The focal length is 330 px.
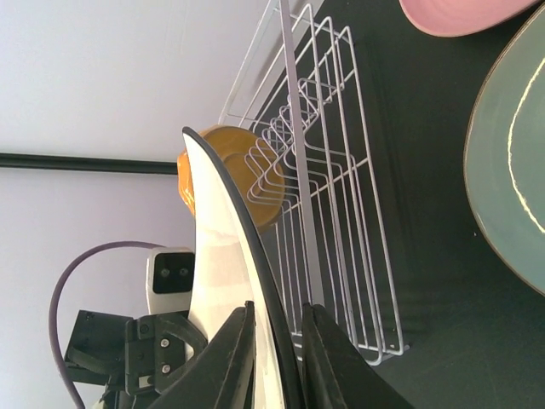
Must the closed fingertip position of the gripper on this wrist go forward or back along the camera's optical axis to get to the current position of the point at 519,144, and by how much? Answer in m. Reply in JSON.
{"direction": "forward", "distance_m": 0.125}

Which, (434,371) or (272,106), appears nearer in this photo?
(434,371)

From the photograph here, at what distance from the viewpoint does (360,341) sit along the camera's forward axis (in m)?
0.40

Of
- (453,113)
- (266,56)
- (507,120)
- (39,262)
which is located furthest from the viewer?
(39,262)

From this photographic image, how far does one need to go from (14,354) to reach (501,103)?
1.00 meters

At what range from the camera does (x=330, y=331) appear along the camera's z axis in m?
0.07

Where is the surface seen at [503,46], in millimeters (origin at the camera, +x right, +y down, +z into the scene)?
(172, -116, 241)

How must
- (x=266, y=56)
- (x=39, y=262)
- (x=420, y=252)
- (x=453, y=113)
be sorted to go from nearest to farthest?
1. (x=453, y=113)
2. (x=420, y=252)
3. (x=266, y=56)
4. (x=39, y=262)

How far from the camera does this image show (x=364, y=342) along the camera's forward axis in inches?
15.31

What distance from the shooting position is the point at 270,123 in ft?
2.12

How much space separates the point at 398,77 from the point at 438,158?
0.336 ft

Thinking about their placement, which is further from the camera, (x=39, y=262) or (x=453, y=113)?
(x=39, y=262)

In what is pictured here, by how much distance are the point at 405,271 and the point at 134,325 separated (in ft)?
0.86

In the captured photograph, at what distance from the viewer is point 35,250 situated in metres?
0.83

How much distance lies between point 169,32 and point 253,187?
0.919 ft

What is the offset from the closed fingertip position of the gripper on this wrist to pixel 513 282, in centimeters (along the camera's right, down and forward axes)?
(17.0, 2.1, 13.7)

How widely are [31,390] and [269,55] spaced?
2.904 ft

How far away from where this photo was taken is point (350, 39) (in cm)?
41.2

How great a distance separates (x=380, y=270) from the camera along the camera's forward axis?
14.37 inches

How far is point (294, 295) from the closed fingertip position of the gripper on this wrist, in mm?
486

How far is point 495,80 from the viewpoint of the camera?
22.6cm

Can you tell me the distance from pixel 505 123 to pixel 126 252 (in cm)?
88.9

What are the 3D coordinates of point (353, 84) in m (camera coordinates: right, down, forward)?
(0.106, -0.151, 0.415)

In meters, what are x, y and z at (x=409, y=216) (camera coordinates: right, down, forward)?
(0.137, 0.011, 0.326)

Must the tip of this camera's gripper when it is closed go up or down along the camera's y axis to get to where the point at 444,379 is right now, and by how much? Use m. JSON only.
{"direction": "down", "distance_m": 0.117}

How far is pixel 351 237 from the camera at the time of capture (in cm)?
41.1

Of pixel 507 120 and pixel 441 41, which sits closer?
pixel 507 120
